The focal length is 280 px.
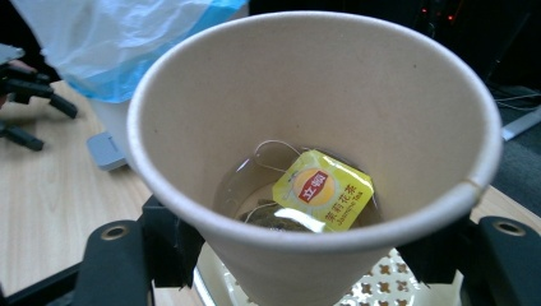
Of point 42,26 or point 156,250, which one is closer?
point 156,250

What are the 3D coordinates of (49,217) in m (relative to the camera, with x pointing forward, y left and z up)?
(0.312, 0.250, -0.073)

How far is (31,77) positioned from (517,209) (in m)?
0.668

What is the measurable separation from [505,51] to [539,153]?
0.509m

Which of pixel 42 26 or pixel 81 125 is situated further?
pixel 81 125

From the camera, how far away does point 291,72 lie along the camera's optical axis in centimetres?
9.5

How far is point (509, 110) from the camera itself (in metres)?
1.526

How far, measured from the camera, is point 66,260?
276 millimetres

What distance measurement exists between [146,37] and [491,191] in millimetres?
416

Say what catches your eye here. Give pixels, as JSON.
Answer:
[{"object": "yellow tag", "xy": [322, 191]}, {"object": "cup", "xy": [313, 107]}]

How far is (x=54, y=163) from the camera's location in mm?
369

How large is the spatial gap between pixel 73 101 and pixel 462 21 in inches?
79.35

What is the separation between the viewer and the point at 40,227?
303 mm

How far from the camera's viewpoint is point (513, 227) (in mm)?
62

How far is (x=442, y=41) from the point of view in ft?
5.724

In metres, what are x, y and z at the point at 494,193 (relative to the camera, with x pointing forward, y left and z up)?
(0.342, -0.279, -0.050)

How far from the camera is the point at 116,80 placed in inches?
8.74

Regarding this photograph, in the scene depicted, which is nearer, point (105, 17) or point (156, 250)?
point (156, 250)
